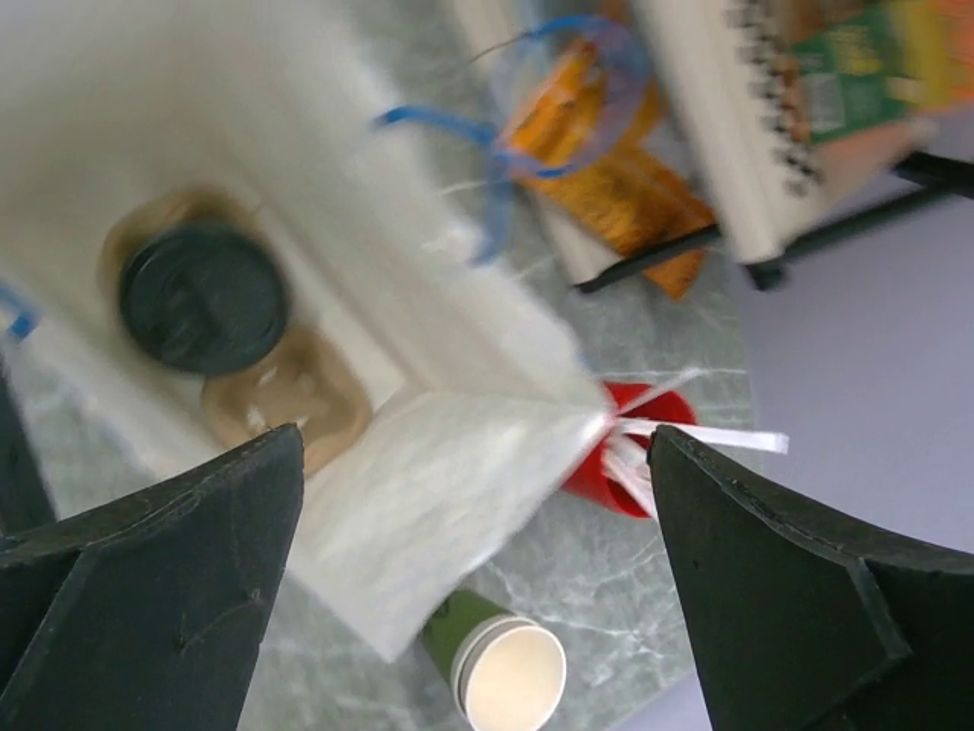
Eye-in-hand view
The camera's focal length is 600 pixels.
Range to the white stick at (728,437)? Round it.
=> ~46 centimeters
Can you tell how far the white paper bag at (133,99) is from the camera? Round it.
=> ~36 centimeters
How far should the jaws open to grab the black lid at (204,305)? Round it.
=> ~8 centimeters
